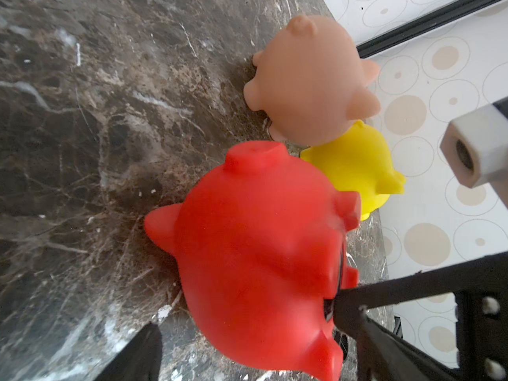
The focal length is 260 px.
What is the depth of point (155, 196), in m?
0.169
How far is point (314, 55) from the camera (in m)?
0.225
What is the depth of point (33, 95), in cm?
12.4
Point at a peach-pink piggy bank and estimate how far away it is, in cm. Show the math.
Pixel: (312, 79)
Edge pixels: (270, 41), (348, 128)
Size in the image = sqrt((348 - 270)^2 + (128 - 41)^2) = 117 px
Real size ≈ 10.7 cm
Depth = focal length * real size / size in the image = 260 * 10.7 / 117 = 23.8 cm
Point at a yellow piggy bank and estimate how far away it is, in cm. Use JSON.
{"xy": [354, 161], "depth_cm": 30.7}
